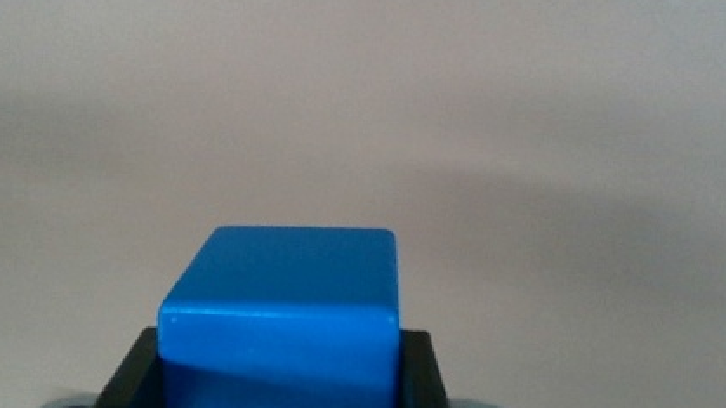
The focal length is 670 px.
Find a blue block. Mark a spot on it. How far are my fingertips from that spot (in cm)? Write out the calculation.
Where the fingertips would meet: pixel (290, 367), depth ~ 16.4 cm
Blue block: pixel (278, 323), depth ~ 13.1 cm
Forward = object depth - fingertip depth = 13.1 - 16.4 = -3.3 cm
Right of the fingertips ~ 0.0 cm
Down from the fingertips ~ -2.0 cm
Distance = sqrt(forward**2 + right**2 + down**2) = sqrt((-3.3)**2 + 0.0**2 + (-2.0)**2) = 3.9 cm
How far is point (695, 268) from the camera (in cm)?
47.1
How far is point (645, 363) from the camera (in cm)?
49.1
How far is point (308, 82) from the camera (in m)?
0.453
